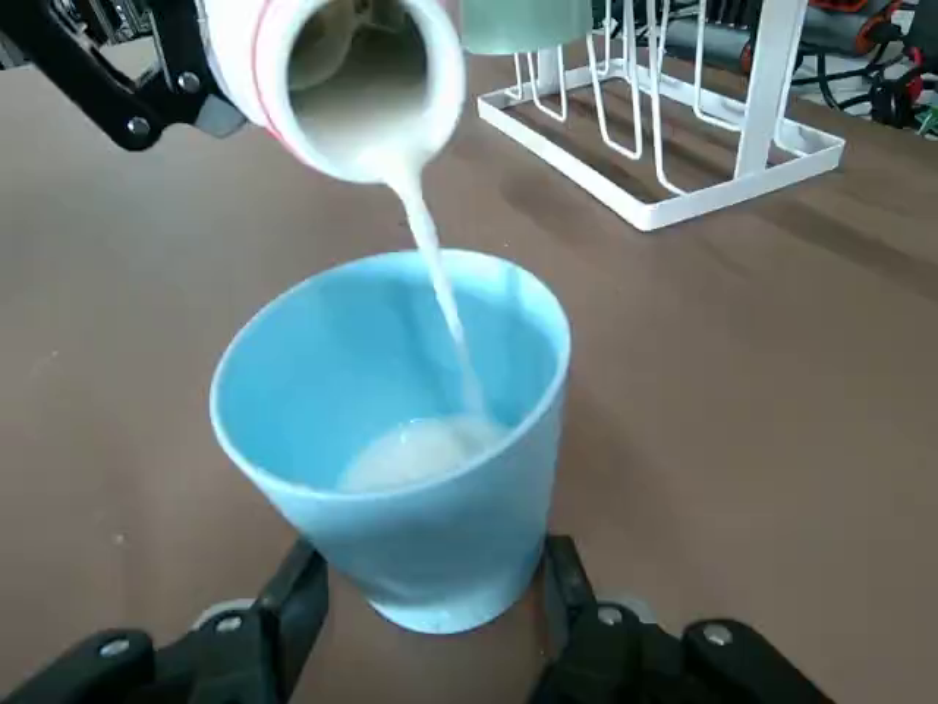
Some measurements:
[request] What's the depth to the blue ceramic cup near (x=396, y=455)?
(A) 8 centimeters
(B) 17 centimeters
[reply] B
[request] how far up or down should you move the gripper, in its own frame, to line up on the blue ceramic cup near (x=396, y=455)?
(A) up 2 centimeters
(B) down 2 centimeters
[reply] A
[request] Please say if the blue ceramic cup near (x=396, y=455) is on the left or right of the tool.
(A) right
(B) left
[reply] B
